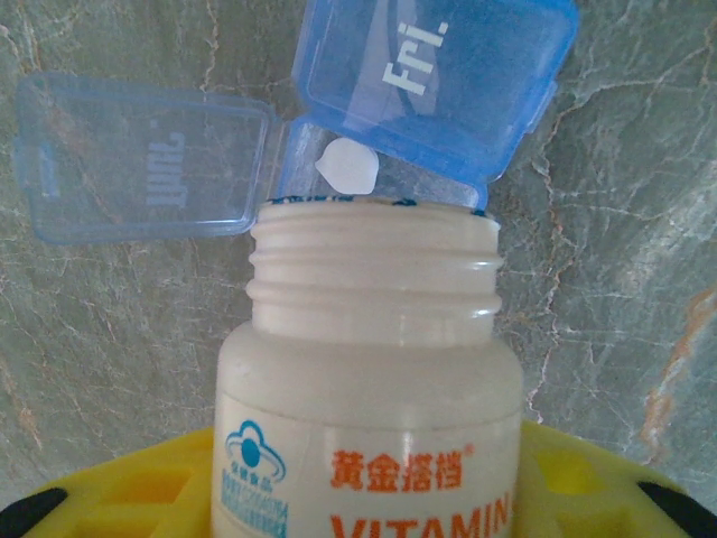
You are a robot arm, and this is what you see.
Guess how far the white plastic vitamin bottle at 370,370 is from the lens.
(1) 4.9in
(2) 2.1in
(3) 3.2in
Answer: 2
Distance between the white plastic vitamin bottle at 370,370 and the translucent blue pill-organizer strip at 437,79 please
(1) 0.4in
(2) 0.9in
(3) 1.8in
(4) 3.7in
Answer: 3
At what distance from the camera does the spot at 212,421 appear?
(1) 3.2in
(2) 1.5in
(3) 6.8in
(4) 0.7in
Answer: 3
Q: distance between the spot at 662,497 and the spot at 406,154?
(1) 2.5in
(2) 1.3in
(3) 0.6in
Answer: 1
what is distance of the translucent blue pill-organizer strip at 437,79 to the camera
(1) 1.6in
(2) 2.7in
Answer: 2
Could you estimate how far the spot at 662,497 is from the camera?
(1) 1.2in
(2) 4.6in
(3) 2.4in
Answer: 3
